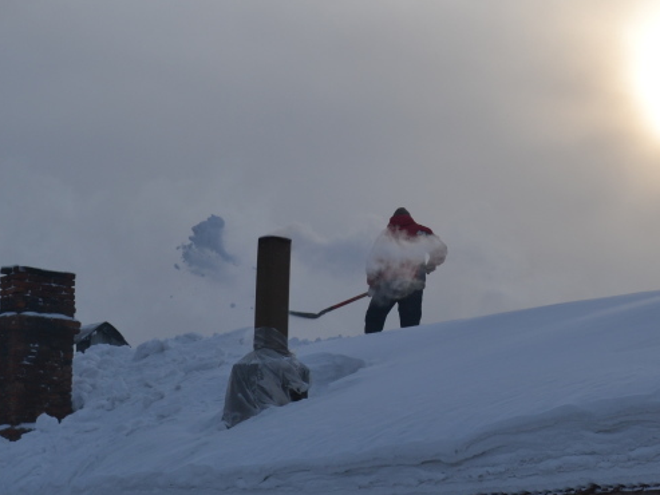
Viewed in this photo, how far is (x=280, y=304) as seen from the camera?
13.6m

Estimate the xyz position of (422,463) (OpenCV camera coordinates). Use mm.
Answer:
(602, 1403, 8691)

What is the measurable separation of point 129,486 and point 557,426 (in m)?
4.54

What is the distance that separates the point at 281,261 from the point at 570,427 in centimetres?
645

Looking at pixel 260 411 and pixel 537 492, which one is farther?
pixel 260 411

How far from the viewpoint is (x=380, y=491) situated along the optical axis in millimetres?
8881

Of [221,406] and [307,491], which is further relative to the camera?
[221,406]

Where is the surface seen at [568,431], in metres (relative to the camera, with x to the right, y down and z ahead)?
(1.42, 1.10, 7.88)

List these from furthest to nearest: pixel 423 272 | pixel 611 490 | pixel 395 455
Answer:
pixel 423 272 → pixel 395 455 → pixel 611 490

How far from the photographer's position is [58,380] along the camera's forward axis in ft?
49.2

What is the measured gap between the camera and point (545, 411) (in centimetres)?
807

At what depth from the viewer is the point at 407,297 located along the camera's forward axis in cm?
1908

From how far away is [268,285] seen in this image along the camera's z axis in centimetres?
1372

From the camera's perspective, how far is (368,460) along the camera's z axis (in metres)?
9.09

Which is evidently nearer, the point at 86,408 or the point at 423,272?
the point at 86,408

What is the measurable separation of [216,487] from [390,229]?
9.40 meters

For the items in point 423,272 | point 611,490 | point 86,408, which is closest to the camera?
point 611,490

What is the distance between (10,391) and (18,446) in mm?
980

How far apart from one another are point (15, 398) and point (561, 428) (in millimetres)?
8230

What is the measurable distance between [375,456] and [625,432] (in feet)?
6.74

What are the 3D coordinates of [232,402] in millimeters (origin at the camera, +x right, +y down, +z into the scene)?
(-870, 1390, 12208)

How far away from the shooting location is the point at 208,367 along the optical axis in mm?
15014

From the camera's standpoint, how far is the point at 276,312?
13561mm
